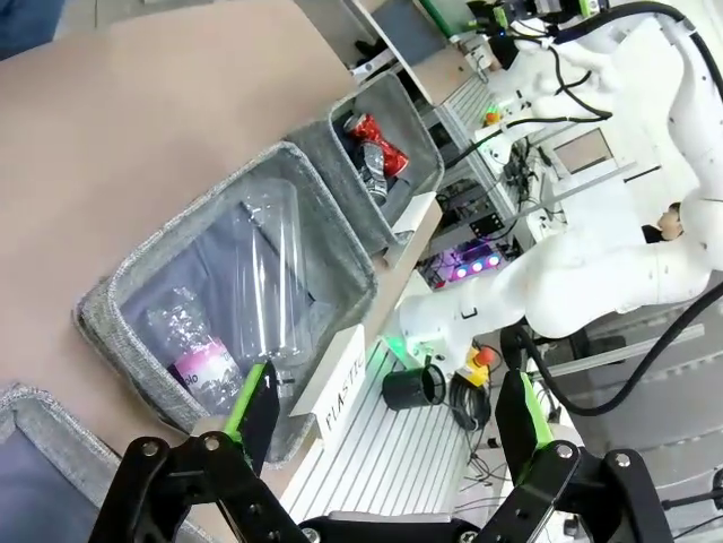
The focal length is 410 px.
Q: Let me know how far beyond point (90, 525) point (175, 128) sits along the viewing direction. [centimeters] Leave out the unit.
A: 21.8
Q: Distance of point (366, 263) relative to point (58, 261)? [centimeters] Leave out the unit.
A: 33.9
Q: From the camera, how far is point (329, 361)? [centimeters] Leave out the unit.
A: 44.6
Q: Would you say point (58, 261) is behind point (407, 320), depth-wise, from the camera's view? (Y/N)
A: N.
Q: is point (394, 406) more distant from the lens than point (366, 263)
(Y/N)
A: Y.
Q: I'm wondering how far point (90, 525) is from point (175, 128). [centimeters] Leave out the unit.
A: 46.1
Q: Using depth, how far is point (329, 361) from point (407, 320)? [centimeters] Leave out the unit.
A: 39.5
